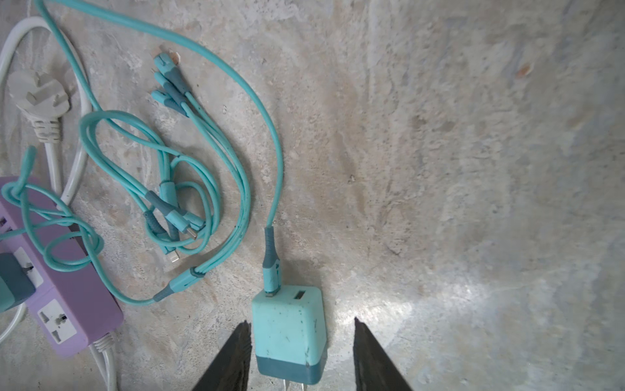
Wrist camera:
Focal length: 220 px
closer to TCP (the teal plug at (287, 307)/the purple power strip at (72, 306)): teal plug
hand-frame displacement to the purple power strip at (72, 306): left: 19.7 cm, then down: 6.7 cm, then forward: 7.6 cm
